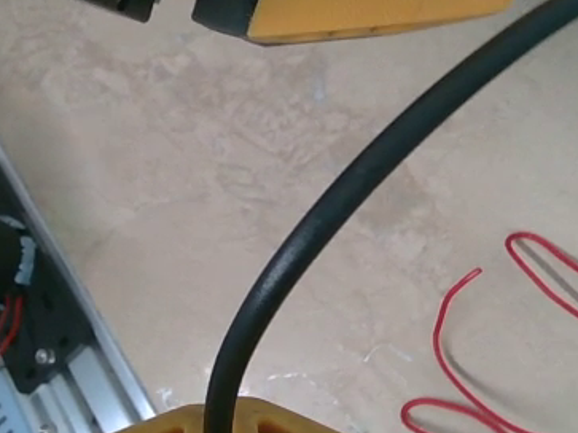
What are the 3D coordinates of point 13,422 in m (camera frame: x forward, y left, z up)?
(0.430, 0.196, -0.147)

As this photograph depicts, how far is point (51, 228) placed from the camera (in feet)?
1.52

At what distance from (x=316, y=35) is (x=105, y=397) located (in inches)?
12.95

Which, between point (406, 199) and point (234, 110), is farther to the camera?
point (234, 110)

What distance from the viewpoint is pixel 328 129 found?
40.3 cm

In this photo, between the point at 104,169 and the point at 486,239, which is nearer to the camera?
the point at 486,239

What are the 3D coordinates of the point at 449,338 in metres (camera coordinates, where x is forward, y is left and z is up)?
(0.346, -0.085, -0.065)

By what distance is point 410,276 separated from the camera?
0.36 meters

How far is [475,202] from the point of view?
360 millimetres

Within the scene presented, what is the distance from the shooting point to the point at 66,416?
41.7cm

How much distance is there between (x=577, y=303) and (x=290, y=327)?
0.15 metres

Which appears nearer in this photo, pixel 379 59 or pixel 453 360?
pixel 453 360

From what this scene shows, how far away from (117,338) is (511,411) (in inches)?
9.67

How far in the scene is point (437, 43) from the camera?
0.39m

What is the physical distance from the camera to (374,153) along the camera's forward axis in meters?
0.07

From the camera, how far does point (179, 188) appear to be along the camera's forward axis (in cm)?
43.1

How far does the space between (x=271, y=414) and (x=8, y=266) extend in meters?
0.39
